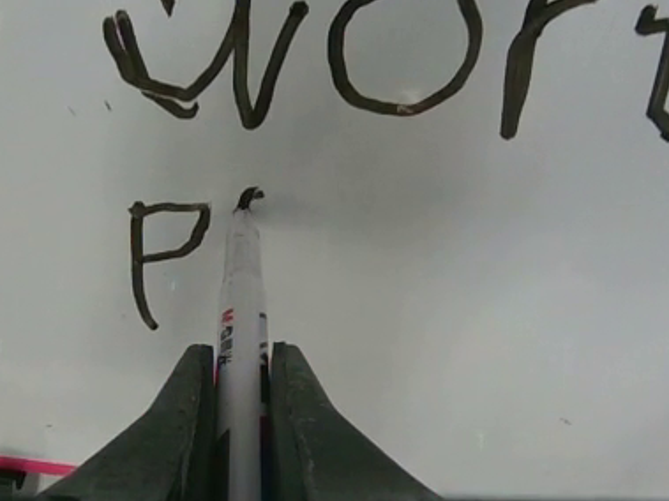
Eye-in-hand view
Operator: What's the depth to the board near column 586, row 297?
Robot: Maybe 202 mm.
Operator: How far does the spot at pixel column 302, row 267 lie from the point of view of this shot?
Robot: The camera is 198 mm from the spot at pixel column 302, row 267.
Operator: Along the viewing direction, how far away is the spot at pixel column 120, row 341?
Robot: Approximately 220 mm.
Operator: Is the spot at pixel column 586, row 418 less than 100 mm out from the lens? Write 1 for yes and 0 for no.
Robot: 0
Operator: Seen from the camera, which is farther off, the spot at pixel column 300, row 362 or the spot at pixel column 36, row 277?
Robot: The spot at pixel column 36, row 277 lies farther out.
Operator: Estimate the distance between the camera and the spot at pixel column 292, row 325.
Robot: Estimated at 211 mm.
Operator: Quick check: how far is the spot at pixel column 120, row 341 from the board near column 586, row 297?
Robot: It comes to 129 mm.
